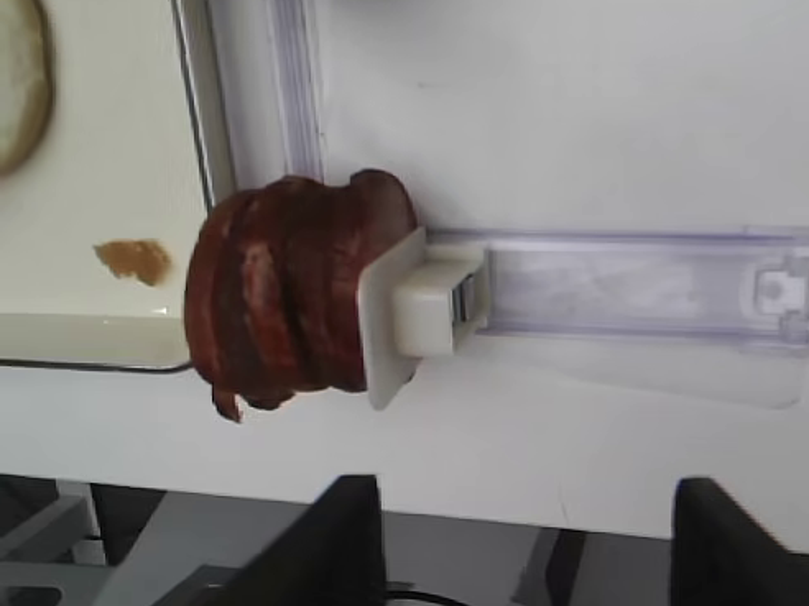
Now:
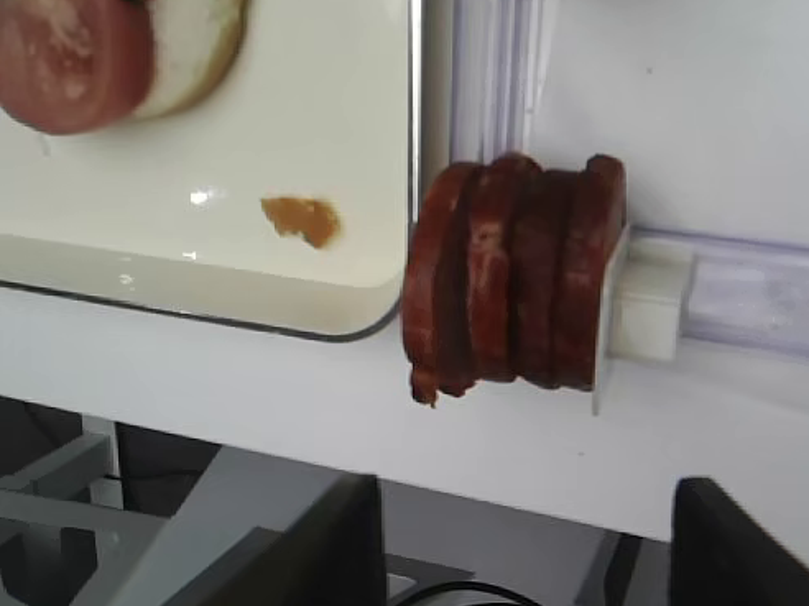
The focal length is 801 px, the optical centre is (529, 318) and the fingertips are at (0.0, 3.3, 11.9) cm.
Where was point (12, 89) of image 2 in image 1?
out of view
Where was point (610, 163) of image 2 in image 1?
[375, 176]
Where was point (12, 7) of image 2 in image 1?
out of view
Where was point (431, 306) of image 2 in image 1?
[211, 327]
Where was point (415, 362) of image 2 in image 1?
[210, 381]
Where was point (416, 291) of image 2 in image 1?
[196, 315]
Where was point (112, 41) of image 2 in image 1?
out of view
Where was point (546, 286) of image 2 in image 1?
[319, 296]
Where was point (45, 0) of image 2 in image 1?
out of view
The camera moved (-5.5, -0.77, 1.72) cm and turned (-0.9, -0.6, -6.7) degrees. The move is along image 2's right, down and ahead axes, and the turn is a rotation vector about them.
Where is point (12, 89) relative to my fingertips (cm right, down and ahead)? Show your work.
In image 1: out of view, so can't triangulate
Depth by eye ≈ 24.5 cm
Right of the camera ≈ -15.6 cm
Down from the camera ≈ -6.9 cm
Offset = (right, down, depth) - fingertips = (-15.6, -6.9, 24.5) - (0.0, 3.3, 11.9) = (-15.6, -10.2, 12.6) cm
Between the fingers? no
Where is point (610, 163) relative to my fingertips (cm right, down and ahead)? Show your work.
In image 1: (375, 176)
Lens distortion: small
With the camera's turn undone = (375, 176) rotated by (0.9, 0.6, 6.7) degrees = (402, 147)
Disparity in x = 402 - 610 = -208 px
Pixels from centre = 402 - 529 = -127 px
Depth = (focal length * move right - pixels from centre * move ahead) / disparity = (801 * (-5.5) - (-127) * 1.72) / (-208) = (-4405.5 - (-218.44)) / (-208) = -4187.06 / (-208) = 20.1 cm
Right of the camera = (x - centre x) * depth / focal length = (610 - 529) * 20.1 / 801 = 2.0 cm
Down from the camera = (y - centre y) * depth / focal length = (163 - 318) * 20.1 / 801 = -3.9 cm
Offset = (right, down, depth) - fingertips = (2.0, -3.9, 20.1) - (0.0, 3.3, 11.9) = (2.0, -7.2, 8.2) cm
Between the fingers? no
